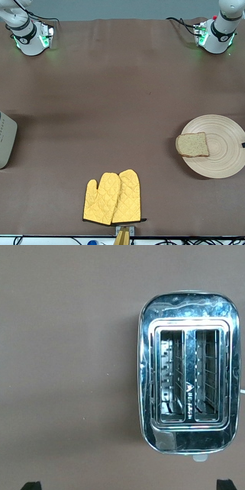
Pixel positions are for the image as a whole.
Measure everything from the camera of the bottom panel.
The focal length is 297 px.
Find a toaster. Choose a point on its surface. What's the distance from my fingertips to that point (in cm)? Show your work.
Where the fingertips would meet: pixel (129, 485), depth ≈ 16.4 cm
Toaster: pixel (192, 381), depth ≈ 45.0 cm
Forward = object depth - fingertip depth = 45.0 - 16.4 = 28.6 cm
Right of the fingertips ≈ 7.7 cm
Down from the fingertips ≈ -5.5 cm
Distance = √(forward² + right² + down²) = √(28.6² + 7.7² + (-5.5)²) = 30.1 cm
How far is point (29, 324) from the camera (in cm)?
61.2
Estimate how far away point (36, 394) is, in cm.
62.8
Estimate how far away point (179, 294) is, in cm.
43.4
